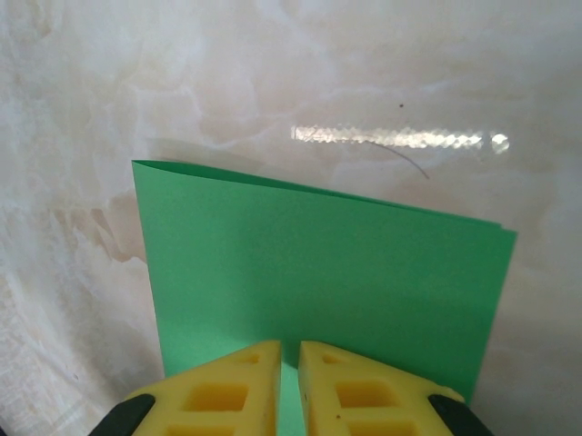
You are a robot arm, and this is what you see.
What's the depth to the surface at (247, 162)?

About 8.7 centimetres.

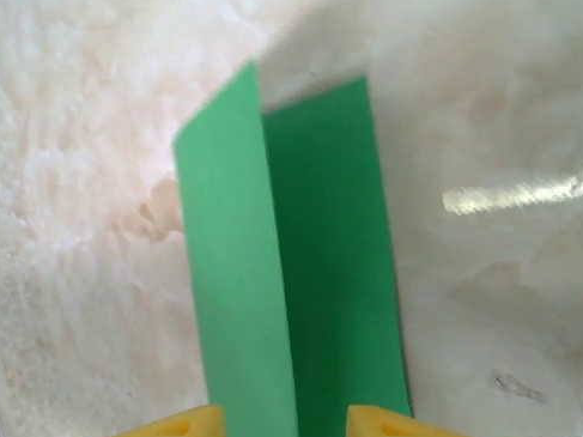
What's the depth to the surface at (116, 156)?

About 24.2 centimetres.

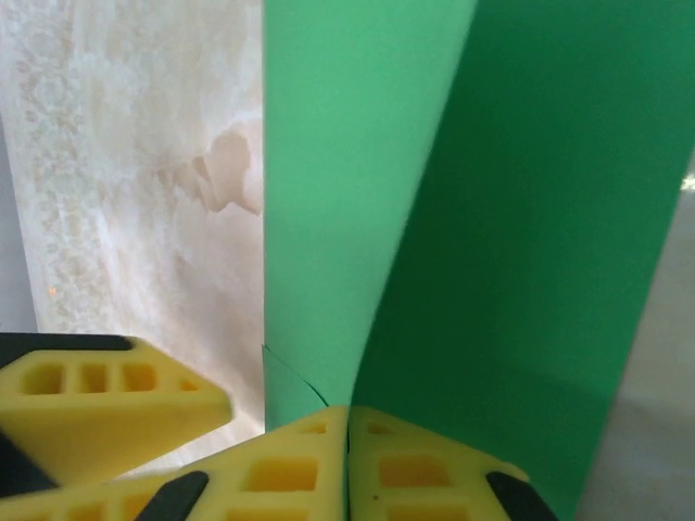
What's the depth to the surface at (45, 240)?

About 40.5 centimetres.

